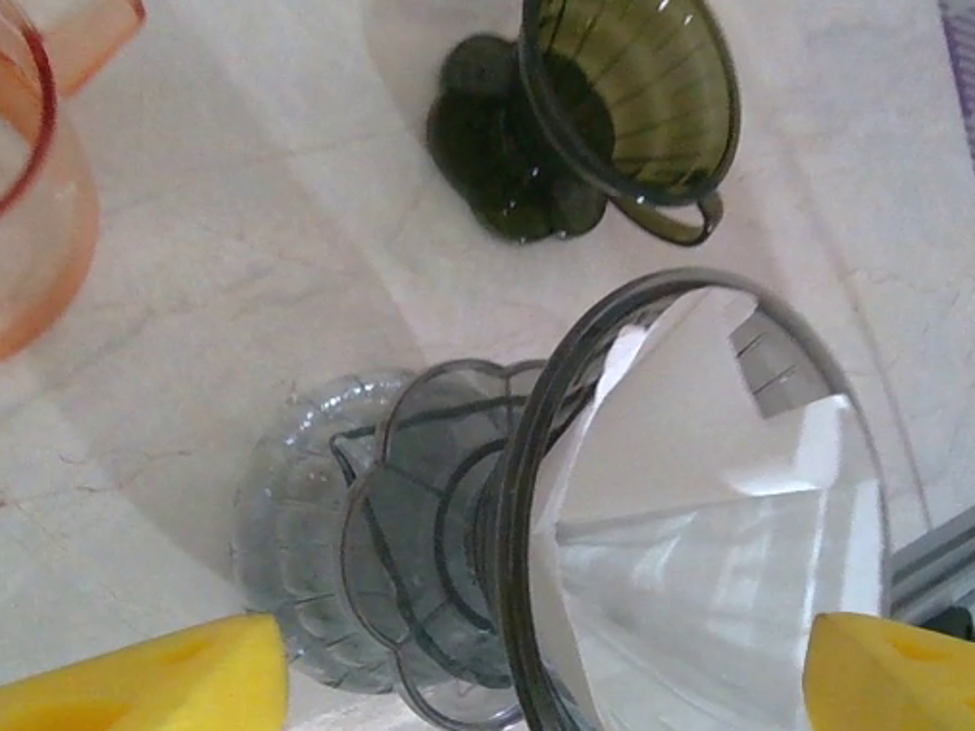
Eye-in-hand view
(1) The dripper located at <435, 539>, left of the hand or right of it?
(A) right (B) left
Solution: (B) left
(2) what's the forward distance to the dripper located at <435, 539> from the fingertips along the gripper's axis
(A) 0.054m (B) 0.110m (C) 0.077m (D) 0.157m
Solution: (C) 0.077m
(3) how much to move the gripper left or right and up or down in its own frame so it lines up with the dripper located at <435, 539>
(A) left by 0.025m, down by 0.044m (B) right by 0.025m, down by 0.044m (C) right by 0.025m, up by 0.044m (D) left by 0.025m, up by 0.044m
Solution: (A) left by 0.025m, down by 0.044m
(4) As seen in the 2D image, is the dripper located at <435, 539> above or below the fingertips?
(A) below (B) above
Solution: (B) above
